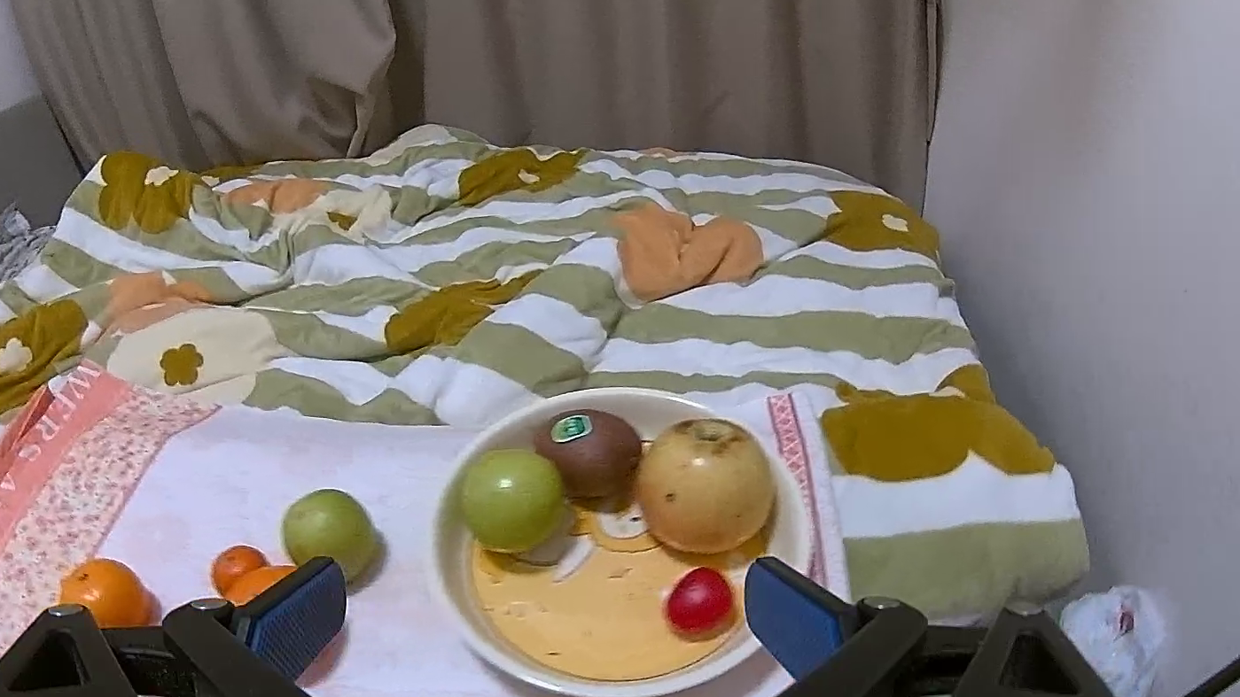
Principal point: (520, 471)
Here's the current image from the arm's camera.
position of the kiwi wrt camera, x right, y down, z forward, units cm?
Answer:
(2.9, 2.2, 36.1)
Suppose the camera sits at the origin with axes x right, y down, z forward. Where, in cm, is the green apple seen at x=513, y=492?
Answer:
(-1.3, 4.3, 33.7)
